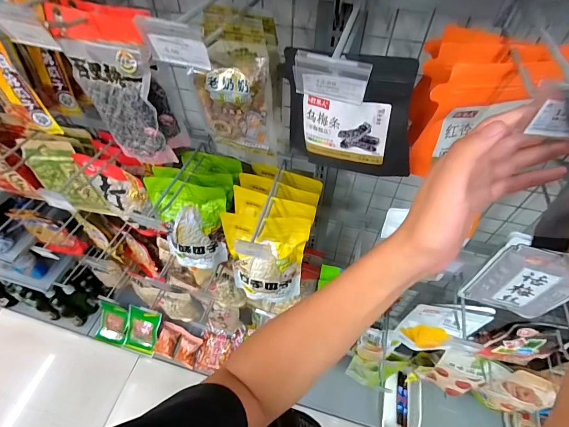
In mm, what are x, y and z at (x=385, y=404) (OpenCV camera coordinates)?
(401, 761, 1299)

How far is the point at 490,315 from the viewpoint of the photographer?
682 mm

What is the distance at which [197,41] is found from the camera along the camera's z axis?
0.901ft

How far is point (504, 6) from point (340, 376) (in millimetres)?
1251

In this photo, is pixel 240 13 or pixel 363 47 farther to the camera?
pixel 363 47

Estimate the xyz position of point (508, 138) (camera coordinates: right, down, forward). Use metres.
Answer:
(0.180, -0.060, 0.262)

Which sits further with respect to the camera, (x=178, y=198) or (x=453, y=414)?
(x=453, y=414)

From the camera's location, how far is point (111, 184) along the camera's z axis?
76.7 centimetres

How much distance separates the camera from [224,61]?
0.404m

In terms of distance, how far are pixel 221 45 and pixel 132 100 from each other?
160 millimetres

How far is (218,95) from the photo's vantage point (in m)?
0.429

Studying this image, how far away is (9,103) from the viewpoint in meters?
0.543

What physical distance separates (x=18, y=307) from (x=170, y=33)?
6.040 ft

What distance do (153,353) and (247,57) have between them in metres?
1.421

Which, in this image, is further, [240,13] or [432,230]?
[240,13]

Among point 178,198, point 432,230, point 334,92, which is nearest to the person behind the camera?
point 432,230

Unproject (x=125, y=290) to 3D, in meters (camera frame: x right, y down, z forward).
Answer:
(-0.750, 0.365, 1.544)

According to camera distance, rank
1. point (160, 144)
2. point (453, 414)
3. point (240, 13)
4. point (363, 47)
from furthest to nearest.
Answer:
point (453, 414) > point (363, 47) > point (160, 144) > point (240, 13)

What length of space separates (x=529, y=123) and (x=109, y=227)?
1.120 meters

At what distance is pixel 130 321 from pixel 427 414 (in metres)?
1.258

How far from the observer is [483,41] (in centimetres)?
36.9

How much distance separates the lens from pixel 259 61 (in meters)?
0.386

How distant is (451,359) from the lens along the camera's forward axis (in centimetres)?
89.4
